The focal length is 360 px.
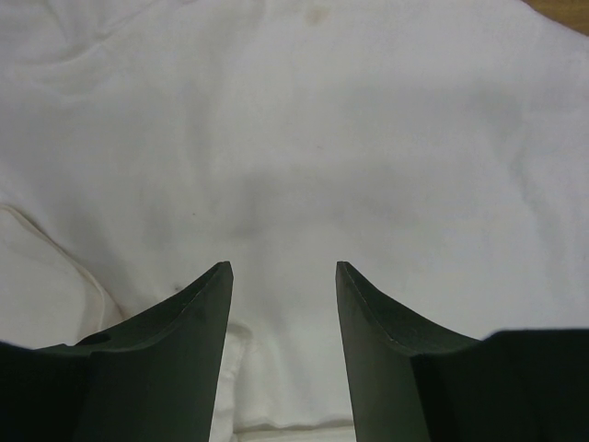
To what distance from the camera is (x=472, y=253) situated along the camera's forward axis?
233mm

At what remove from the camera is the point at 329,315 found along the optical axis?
0.766ft

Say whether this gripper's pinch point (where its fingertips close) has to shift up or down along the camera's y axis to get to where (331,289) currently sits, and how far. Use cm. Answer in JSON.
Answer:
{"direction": "down", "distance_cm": 2.3}

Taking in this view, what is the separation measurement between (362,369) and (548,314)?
22.5 centimetres

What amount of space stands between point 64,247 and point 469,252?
245 millimetres

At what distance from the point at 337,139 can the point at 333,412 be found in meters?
0.187

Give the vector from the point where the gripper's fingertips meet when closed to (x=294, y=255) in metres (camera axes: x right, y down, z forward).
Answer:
(0.005, 0.000, 0.072)

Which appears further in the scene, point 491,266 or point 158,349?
point 491,266

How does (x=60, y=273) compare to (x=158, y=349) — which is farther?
(x=60, y=273)

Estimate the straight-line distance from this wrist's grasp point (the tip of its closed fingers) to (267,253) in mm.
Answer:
71

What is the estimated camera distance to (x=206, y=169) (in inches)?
7.91

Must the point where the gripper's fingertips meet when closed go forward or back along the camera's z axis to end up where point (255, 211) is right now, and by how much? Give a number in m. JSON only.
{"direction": "forward", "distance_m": 0.063}

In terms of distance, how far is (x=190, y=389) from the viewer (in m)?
0.094

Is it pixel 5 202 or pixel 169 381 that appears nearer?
pixel 169 381

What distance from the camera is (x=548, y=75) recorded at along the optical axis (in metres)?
0.211

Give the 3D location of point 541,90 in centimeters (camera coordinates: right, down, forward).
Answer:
(14.6, -7.9, 21.3)

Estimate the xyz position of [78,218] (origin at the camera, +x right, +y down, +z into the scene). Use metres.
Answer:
(-0.121, -0.002, 0.199)

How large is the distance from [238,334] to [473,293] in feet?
0.516

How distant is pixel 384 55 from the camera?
0.652 feet

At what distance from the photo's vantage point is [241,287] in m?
0.222

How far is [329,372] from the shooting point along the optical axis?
0.244m

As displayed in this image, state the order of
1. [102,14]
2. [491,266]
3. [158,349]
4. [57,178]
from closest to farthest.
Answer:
1. [158,349]
2. [102,14]
3. [57,178]
4. [491,266]

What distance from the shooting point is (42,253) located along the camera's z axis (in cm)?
20.1

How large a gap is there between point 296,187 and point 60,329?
0.540 feet

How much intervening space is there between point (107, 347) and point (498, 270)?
24.1 centimetres

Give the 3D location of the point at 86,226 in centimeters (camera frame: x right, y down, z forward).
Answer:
(-11.8, 0.2, 20.0)

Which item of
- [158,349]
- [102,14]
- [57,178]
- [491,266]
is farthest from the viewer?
[491,266]
